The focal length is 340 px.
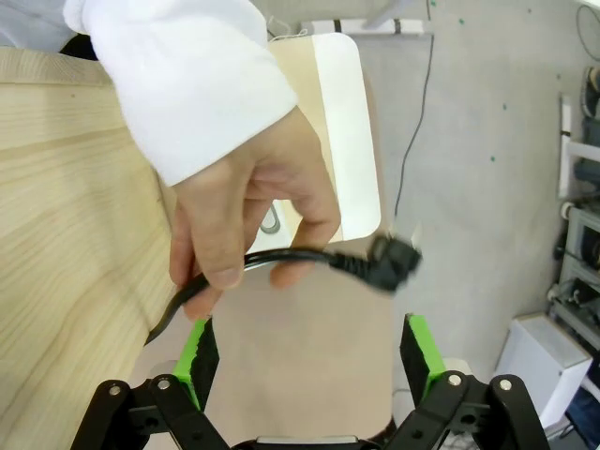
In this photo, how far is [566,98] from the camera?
120.5 centimetres

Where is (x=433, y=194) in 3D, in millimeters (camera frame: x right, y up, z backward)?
(556, 158, -1345)

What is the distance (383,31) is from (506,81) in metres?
0.60

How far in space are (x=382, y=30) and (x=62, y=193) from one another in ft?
4.15

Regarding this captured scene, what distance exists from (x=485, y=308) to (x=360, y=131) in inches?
63.89

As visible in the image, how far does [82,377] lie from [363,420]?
19.38 inches

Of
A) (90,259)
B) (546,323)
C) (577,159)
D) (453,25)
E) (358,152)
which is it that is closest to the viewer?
(90,259)

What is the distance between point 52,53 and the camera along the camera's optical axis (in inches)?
5.28

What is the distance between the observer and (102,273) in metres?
0.18

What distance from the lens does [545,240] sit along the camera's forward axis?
1.46 metres

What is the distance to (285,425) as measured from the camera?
1.634 ft

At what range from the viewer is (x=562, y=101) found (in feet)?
4.00

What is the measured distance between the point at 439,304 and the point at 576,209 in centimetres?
87.4

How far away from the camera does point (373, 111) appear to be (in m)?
0.35

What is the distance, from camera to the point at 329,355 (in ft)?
1.49

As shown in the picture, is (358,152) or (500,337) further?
(500,337)

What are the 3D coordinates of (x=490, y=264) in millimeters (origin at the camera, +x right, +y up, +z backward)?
(926, -158, -1478)

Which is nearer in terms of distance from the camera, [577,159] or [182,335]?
[182,335]

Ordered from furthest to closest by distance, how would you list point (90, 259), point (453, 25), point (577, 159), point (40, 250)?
point (577, 159)
point (453, 25)
point (90, 259)
point (40, 250)

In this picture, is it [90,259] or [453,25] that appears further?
[453,25]

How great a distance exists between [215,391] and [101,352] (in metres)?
0.35

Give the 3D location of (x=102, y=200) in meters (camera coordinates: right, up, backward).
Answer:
(-0.128, 0.021, -0.195)

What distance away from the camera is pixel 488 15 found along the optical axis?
1.08 metres
